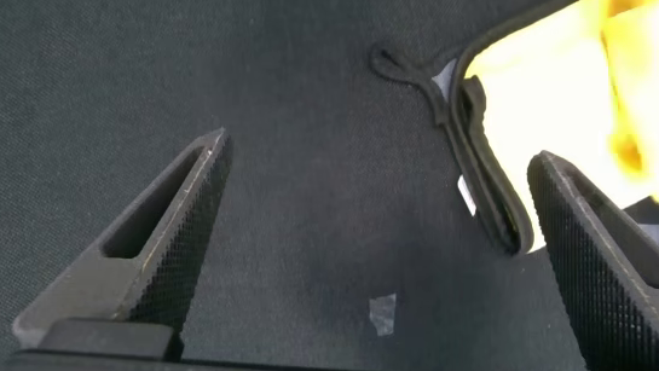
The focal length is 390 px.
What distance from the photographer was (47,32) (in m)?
0.238

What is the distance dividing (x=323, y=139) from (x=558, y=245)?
6.63 inches

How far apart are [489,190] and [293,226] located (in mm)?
132

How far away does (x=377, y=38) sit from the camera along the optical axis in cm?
25.9

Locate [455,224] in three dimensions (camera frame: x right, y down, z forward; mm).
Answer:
(84, 26, 259)

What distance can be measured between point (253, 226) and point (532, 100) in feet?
0.667

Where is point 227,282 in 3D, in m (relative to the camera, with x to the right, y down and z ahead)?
(-0.063, 0.060, 0.242)

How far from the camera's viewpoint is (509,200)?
0.818 feet

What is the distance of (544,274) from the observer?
0.264 m

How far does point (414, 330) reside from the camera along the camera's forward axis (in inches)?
9.97

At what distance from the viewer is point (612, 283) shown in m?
0.080

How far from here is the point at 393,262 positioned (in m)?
0.253

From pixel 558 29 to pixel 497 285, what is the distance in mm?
181

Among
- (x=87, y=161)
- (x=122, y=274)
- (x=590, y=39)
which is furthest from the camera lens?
(x=590, y=39)

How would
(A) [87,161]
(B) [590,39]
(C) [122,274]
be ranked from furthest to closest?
(B) [590,39]
(A) [87,161]
(C) [122,274]

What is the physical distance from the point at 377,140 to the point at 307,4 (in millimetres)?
99

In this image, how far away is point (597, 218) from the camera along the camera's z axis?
0.092 m

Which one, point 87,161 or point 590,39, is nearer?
point 87,161

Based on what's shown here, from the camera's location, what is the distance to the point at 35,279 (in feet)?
0.744

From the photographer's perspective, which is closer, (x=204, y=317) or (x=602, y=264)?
(x=602, y=264)

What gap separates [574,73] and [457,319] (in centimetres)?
18.6

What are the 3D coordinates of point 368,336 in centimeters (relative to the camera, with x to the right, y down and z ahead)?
(2.5, 9.8, 25.0)

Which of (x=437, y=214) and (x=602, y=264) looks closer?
(x=602, y=264)
